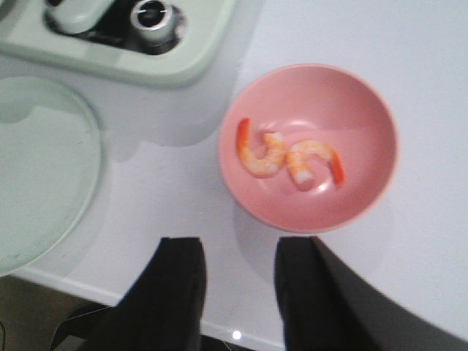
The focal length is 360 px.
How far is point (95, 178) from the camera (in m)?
0.330
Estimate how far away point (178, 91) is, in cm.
36.5
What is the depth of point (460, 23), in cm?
35.9
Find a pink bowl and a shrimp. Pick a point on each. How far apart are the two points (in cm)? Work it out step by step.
Pink bowl: at (322, 102), depth ≈ 31.6 cm
Shrimp: at (267, 166), depth ≈ 31.7 cm
Difference in the image plane ≈ 7.4 cm
Depth difference = 31.7 - 31.6 = 0.1 cm
Total distance = √(difference in the image plane² + depth difference²) = √(7.4² + 0.1²) = 7.4 cm
